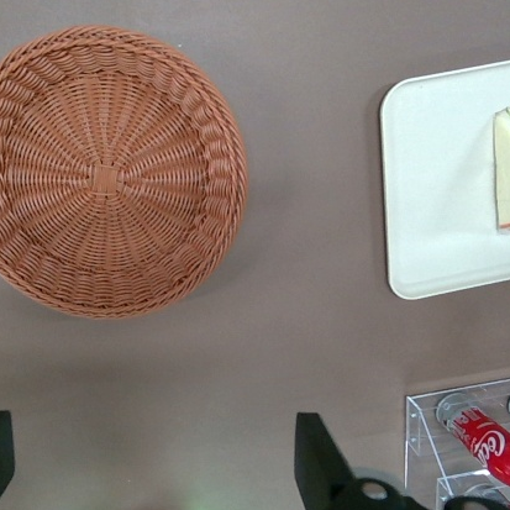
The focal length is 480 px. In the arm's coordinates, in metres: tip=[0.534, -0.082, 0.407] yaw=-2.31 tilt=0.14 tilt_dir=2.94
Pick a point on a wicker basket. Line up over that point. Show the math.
Wicker basket: pixel (100, 175)
Spot straight below the gripper: (154, 214)
Gap right in the image ≈ -0.057 m
Gap up in the image ≈ 0.044 m
Image right, in the arm's axes = (cos(yaw), sin(yaw)) = (cos(-2.31), sin(-2.31)) = (-0.674, -0.739)
Image up, in the arm's axes = (-sin(yaw), cos(yaw)) = (0.739, -0.674)
Move = gap right · image right + gap up · image up = -0.057 · (-0.674, -0.739) + 0.044 · (0.739, -0.674) = (0.071, 0.012) m
Target = tip + move = (0.534, -0.082) + (0.071, 0.012) = (0.605, -0.070) m
Distance to move = √(0.071² + 0.012²) = 0.072 m
Lined up before the move (within 0.02 m)? 0.072 ≥ 0.02, so no
